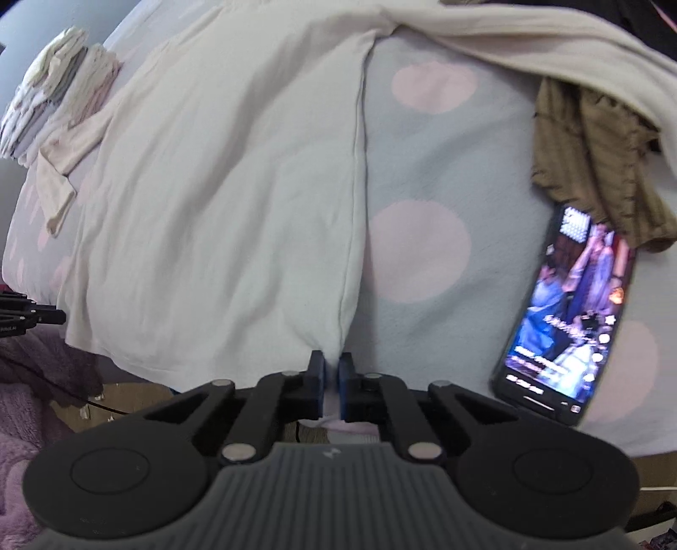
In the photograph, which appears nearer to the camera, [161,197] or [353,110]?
[353,110]

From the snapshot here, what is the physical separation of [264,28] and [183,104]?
0.148m

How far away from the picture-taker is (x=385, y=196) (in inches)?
7.94

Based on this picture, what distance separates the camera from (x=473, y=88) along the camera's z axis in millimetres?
198

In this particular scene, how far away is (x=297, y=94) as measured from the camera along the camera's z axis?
0.248 metres

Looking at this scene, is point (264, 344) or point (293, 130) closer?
point (264, 344)

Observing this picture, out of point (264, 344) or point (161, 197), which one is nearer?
point (264, 344)

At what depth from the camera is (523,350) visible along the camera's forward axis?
15.5 cm

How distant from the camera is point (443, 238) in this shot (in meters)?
0.187

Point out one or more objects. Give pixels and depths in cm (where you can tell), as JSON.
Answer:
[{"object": "olive garment", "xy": [591, 156]}, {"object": "lit screen", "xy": [571, 313], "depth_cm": 14.7}]

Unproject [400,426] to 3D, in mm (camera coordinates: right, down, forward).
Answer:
(15, 32, 66)

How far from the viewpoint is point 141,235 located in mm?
270

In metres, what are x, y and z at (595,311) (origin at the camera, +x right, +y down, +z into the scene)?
(0.157, 0.016, 0.141)

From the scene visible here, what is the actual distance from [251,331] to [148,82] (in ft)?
1.547

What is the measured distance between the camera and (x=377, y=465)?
0.172 ft

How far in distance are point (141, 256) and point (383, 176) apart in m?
0.230

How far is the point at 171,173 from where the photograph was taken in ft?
0.906

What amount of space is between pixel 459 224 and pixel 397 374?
0.100 metres
